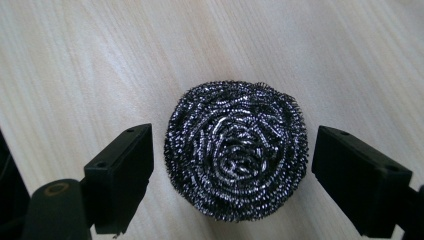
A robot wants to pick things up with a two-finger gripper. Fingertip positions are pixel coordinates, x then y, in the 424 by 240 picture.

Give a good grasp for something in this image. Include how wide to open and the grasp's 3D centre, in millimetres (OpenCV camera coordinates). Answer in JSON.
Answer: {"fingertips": [[155, 166], [311, 123]], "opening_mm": 81, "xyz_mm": [10, 13, 110]}

